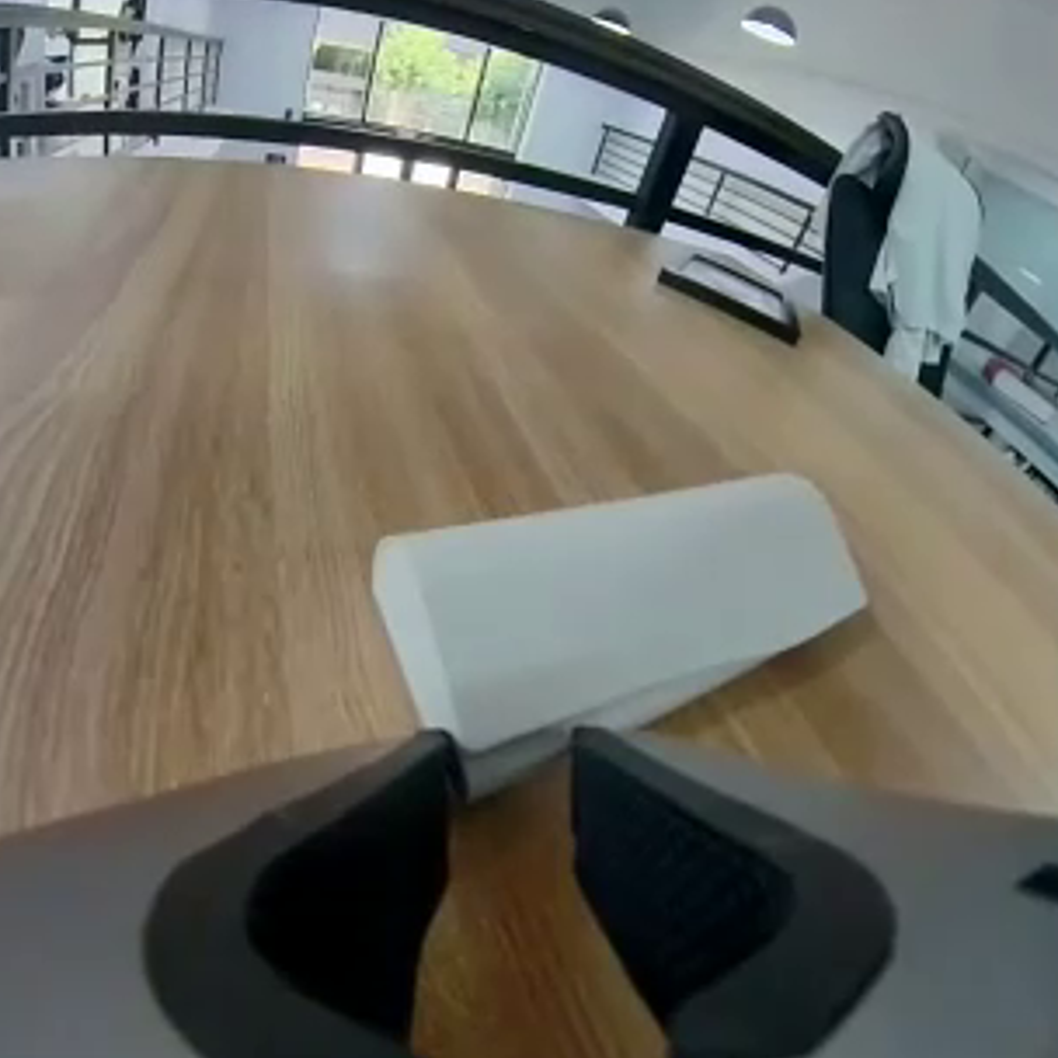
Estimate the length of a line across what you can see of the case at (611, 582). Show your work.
Physical size ≈ 6.0 cm
Edges: (580, 511), (667, 712)
Apparent size = √((667 - 580)² + (712 - 511)²) = 219 px
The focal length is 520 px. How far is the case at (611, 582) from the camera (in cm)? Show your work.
Depth = focal length × physical size / apparent size = 520 × 6.0 / 219 = 14.2 cm
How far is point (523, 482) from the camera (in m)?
0.20
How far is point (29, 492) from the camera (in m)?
0.13
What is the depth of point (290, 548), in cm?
14.8
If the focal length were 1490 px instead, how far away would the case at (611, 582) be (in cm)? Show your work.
Depth = focal length × physical size / apparent size = 1490 × 6.0 / 219 = 40.8 cm
